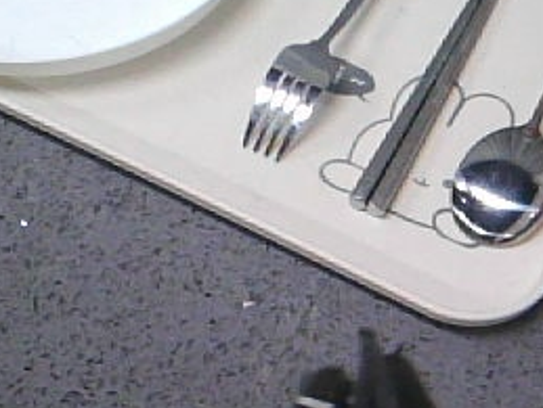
I need the depth offset of pixel (269, 28) relative to pixel (302, 354), please. Measure in mm. No need to be exact.

About 76 mm.

which is nearer, pixel (418, 63) or pixel (24, 346)

Pixel (24, 346).

What's the depth to pixel (422, 208)? Measure in mm. No need to be exact.

About 384 mm.

What is the distance between pixel (422, 208) and pixel (269, 28), measured point to point? Measure in mm. No need to be exact.

About 106 mm.

Range to pixel (231, 291)? Measure in mm. No need to be exact.

About 369 mm.

how far is pixel (175, 160) from pixel (24, 346) in real life
Measure in mm. No need to be exact.

About 88 mm.

Depth of pixel (175, 160) from the viewer? Measure in mm. No need to be exact.

About 396 mm.

